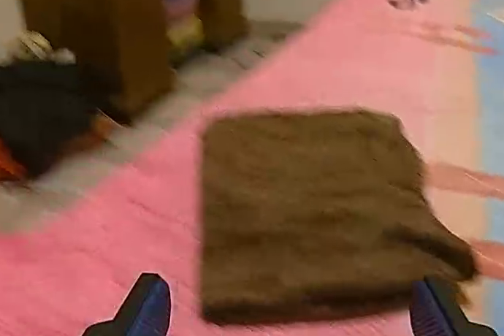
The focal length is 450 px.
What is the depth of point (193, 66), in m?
2.194
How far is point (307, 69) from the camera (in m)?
0.668
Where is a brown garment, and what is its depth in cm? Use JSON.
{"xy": [321, 218], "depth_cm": 34.3}
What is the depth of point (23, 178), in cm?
140.8
